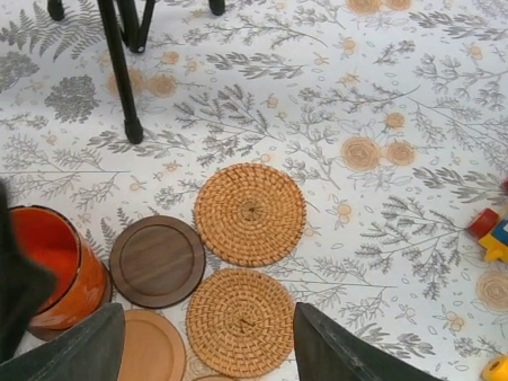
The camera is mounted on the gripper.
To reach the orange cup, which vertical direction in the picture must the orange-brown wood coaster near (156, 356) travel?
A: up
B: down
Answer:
A
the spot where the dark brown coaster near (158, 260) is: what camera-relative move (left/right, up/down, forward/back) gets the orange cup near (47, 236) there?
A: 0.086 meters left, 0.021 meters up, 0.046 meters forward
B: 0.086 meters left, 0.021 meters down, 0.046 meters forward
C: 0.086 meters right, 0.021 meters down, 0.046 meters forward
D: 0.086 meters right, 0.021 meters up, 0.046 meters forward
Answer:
C
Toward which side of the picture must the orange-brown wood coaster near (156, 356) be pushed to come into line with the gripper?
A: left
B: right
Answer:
B
